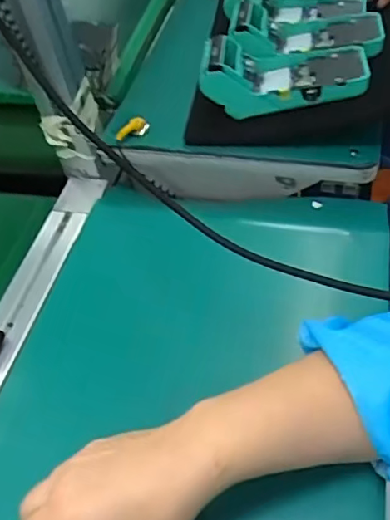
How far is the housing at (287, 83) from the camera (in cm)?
59.5
